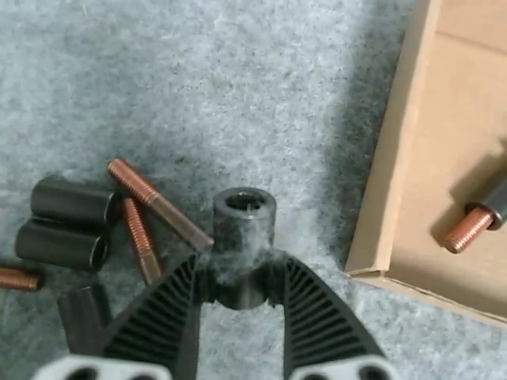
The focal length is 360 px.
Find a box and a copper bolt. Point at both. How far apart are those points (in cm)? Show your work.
Box: at (442, 146), depth ≈ 18.6 cm
Copper bolt: at (479, 218), depth ≈ 16.6 cm
Offset in the image plane ≈ 3.7 cm
Depth offset = 18.6 - 16.6 = 2.0 cm
Distance = √(offset in the image plane² + depth offset²) = √(3.7² + 2.0²) = 4.2 cm
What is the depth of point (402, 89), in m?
0.165
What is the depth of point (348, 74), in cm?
19.6
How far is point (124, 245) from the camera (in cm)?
16.6
